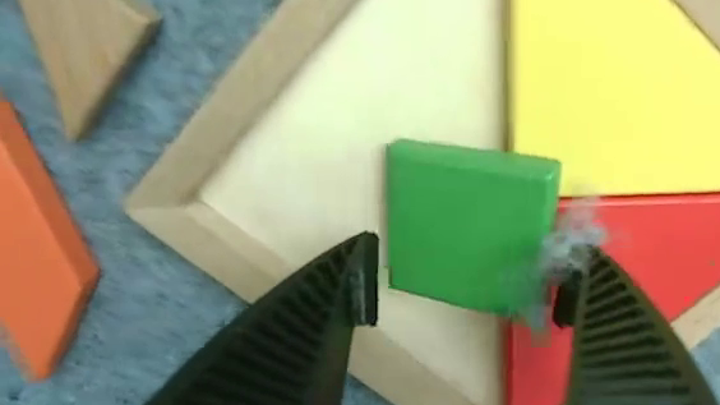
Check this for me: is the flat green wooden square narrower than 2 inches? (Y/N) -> Y.
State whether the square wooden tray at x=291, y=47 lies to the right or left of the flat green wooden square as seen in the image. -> Left.
